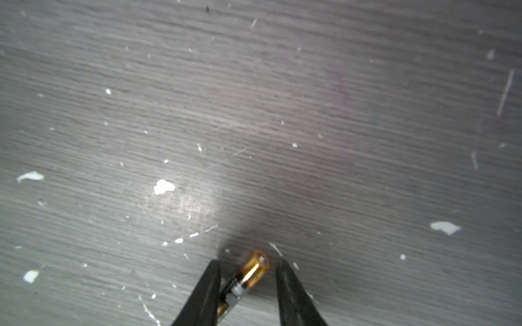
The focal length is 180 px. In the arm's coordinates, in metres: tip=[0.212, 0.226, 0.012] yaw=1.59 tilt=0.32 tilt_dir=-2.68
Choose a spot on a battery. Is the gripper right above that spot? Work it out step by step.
Battery: pixel (245, 282)
Spot straight below the gripper: (246, 269)
Gap right in the picture ≈ 0.000 m
Gap up in the picture ≈ -0.002 m
Picture right, in the arm's axes = (cos(yaw), sin(yaw)) = (cos(1.59), sin(1.59)) = (-0.019, 1.000)
Picture up, in the arm's axes = (-sin(yaw), cos(yaw)) = (-1.000, -0.019)
Move = gap right × picture right + gap up × picture up = 0.000 × (-0.019, 1.000) + (-0.002) × (-1.000, -0.019) = (0.002, 0.000) m
Goal = tip + move = (0.212, 0.226) + (0.002, 0.000) = (0.214, 0.226) m
Length of the move = √(0.002² + 0.000²) = 0.002 m
Lined up (within 0.02 m)? 0.002 < 0.02, so yes
